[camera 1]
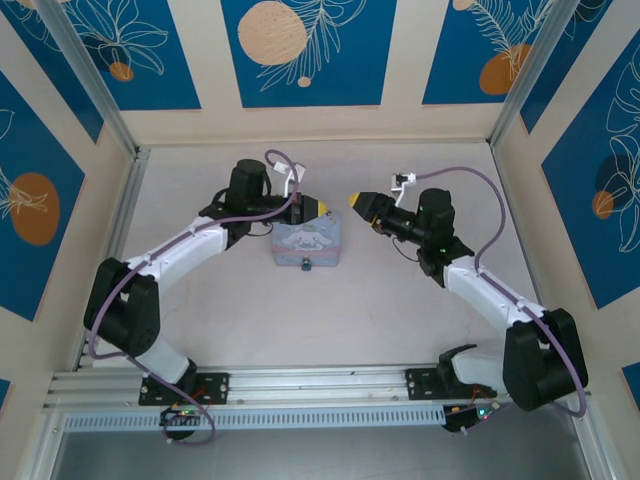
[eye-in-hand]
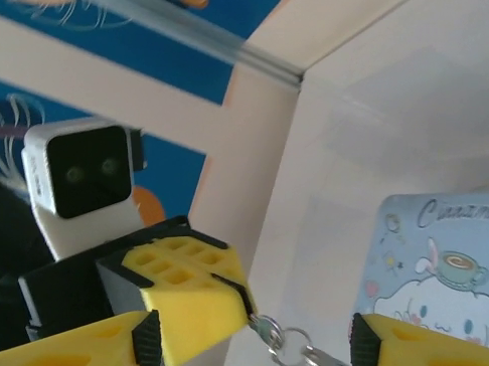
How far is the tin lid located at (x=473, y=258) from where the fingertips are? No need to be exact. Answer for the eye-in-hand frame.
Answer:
198 mm.
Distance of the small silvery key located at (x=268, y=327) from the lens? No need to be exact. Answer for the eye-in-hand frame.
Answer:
153 mm.
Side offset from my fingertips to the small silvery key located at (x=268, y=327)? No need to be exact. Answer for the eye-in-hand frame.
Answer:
5 mm to the right.
